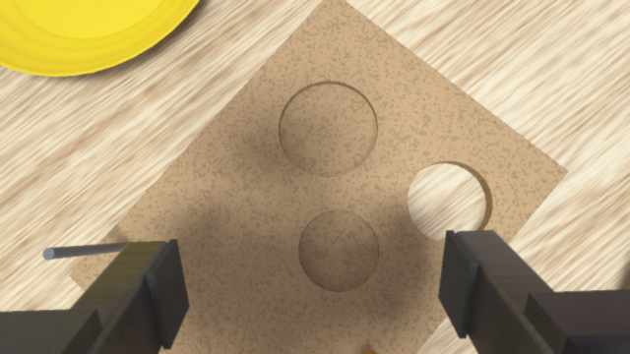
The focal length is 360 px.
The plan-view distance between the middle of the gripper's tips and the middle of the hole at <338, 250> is 7 millimetres.
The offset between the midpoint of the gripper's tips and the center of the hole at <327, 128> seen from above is 63 millimetres.
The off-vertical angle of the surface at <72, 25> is 90 deg.
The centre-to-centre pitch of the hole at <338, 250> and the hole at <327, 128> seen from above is 62 millimetres.
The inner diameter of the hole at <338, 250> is 40 millimetres.
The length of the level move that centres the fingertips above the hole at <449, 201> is 66 millimetres.
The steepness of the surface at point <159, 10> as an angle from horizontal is 24 deg.
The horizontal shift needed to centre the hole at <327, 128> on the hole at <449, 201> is 71 millimetres.
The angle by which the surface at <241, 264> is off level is 0 deg.
